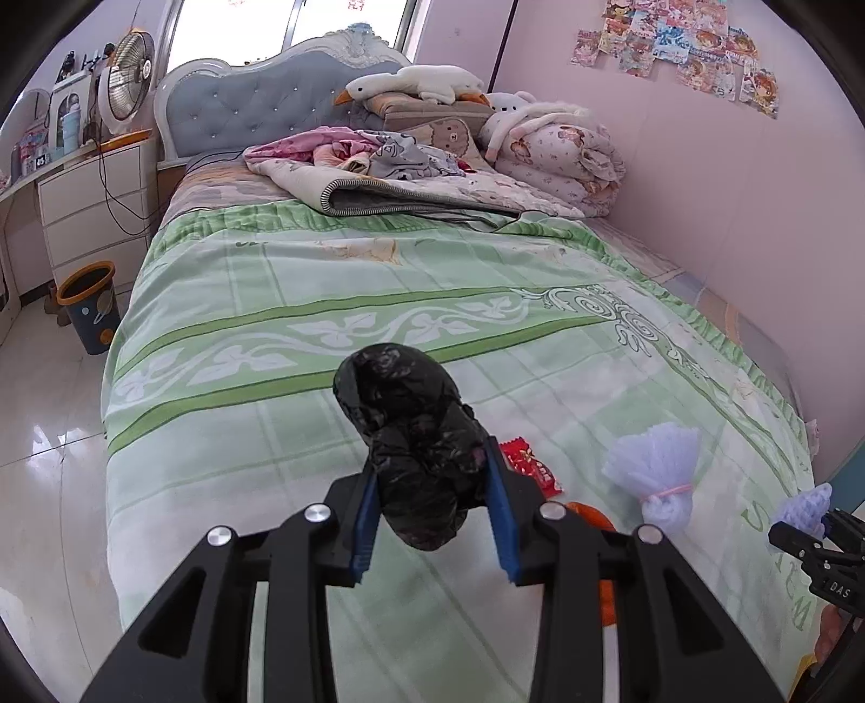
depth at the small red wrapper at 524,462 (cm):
19.9
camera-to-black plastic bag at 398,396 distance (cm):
10.5
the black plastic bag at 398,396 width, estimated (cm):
3.9
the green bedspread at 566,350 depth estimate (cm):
32.8
